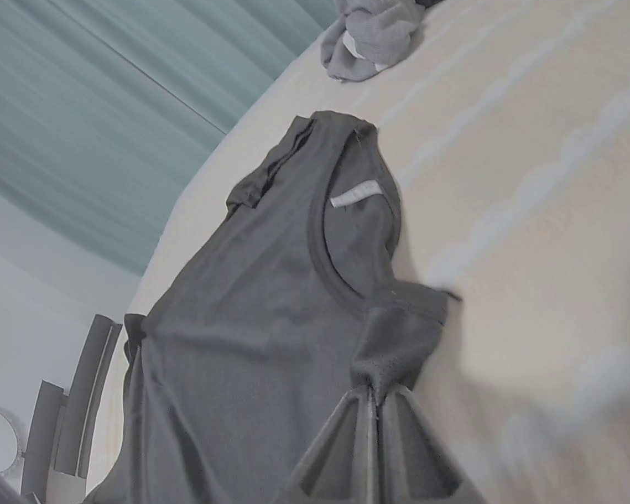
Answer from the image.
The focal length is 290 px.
Is point (532,208) less than 160mm from the camera?
Answer: Yep.
What's the distance to point (551,73) from the camera position?
Answer: 110mm.
Let me know whether point (552,173) is farther from the camera than 50mm.
Answer: Yep.
For point (563,203) and point (225,437), whose distance to the camera is larger?
Answer: Point (225,437).
Measure the straight-line distance from point (532,208) to point (563,203).
Answer: 13mm.
How far apart are point (551,73) and point (552,173) in real space, point to point?
Answer: 78mm.
is point (512,213) further away than 80mm from cam
Answer: Yep.
Tell me how far into the scene point (239,359) sits, measured from the camera.
Answer: 216mm.
